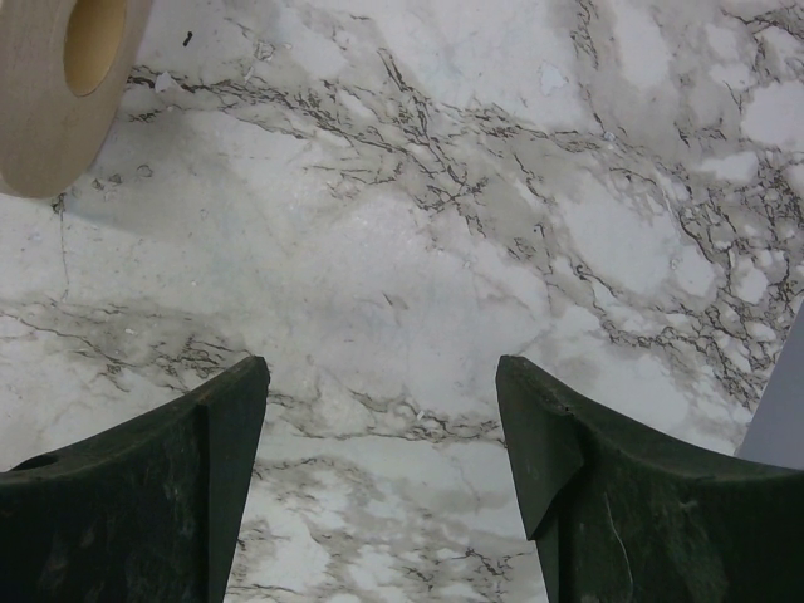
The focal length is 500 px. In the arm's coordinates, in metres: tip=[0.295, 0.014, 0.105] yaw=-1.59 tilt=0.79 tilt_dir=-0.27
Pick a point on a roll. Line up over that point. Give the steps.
Roll: at (54, 82)
Spot straight below the gripper: (342, 319)
Error right in the image ≈ -0.090 m
Error up in the image ≈ 0.082 m
Image right, in the arm's axes = (cos(yaw), sin(yaw)) = (cos(-1.59), sin(-1.59)) = (-0.019, -1.000)
Image up, in the arm's axes = (-sin(yaw), cos(yaw)) = (1.000, -0.019)
Move = error right × image right + error up × image up = -0.090 × (-0.019, -1.000) + 0.082 × (1.000, -0.019) = (0.084, 0.088) m
Goal = tip + move = (0.295, 0.014) + (0.084, 0.088) = (0.379, 0.102) m
Length of the move = √(0.084² + 0.088²) = 0.122 m
Lined up before moving (within 0.02 m)? 0.122 ≥ 0.02, so no
